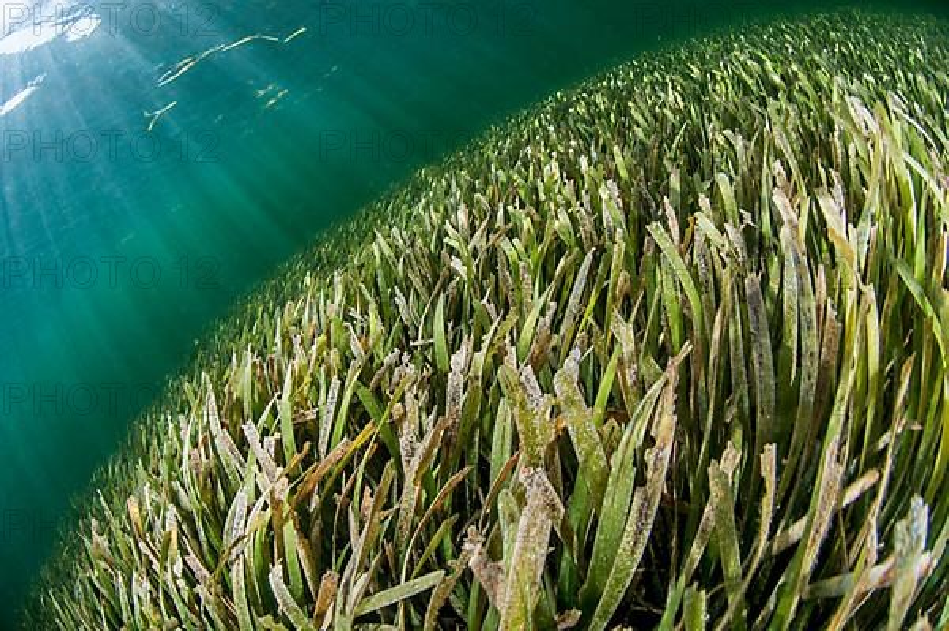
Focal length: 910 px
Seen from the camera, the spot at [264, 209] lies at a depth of 2.03 m.
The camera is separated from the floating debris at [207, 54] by 2.04 m.
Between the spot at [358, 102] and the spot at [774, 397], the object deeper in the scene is the spot at [358, 102].
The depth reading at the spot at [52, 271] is 1.87 m.
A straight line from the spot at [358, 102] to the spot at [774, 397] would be 1.85 m long.
